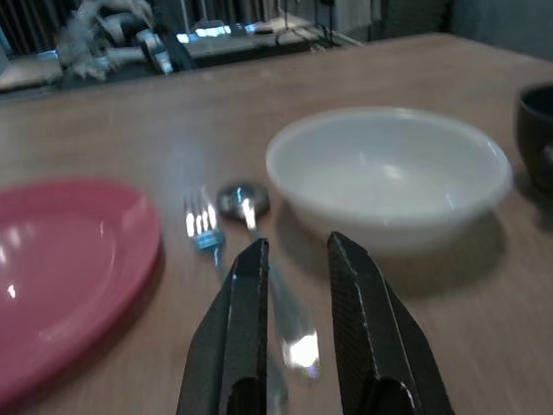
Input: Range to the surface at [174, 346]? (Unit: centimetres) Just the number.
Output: 22.3
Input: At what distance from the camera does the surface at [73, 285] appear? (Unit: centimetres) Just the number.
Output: 26.3
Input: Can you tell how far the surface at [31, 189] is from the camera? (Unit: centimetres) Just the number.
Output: 34.5
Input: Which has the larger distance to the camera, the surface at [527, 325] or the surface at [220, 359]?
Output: surface at [527, 325]
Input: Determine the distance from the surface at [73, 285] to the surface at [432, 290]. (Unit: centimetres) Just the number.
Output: 22.2
